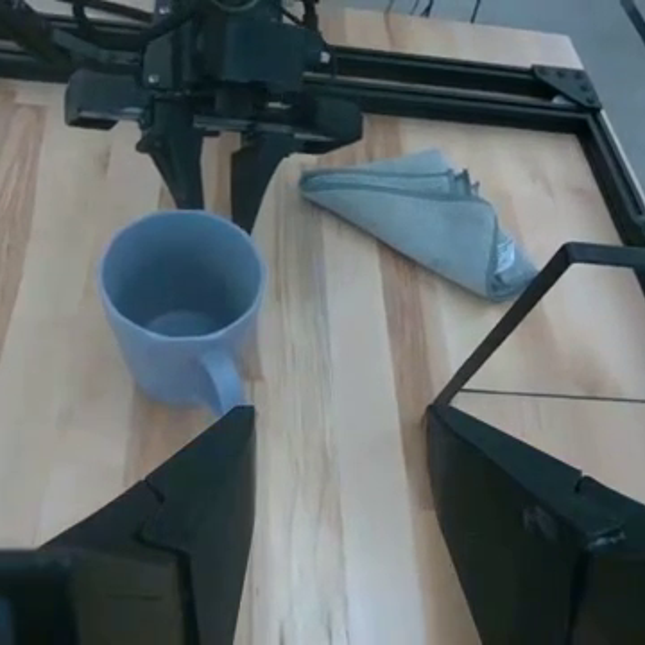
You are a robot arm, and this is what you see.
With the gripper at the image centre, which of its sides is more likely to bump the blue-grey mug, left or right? Left
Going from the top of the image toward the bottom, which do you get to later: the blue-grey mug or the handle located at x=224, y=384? The handle
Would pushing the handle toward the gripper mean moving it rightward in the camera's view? Yes
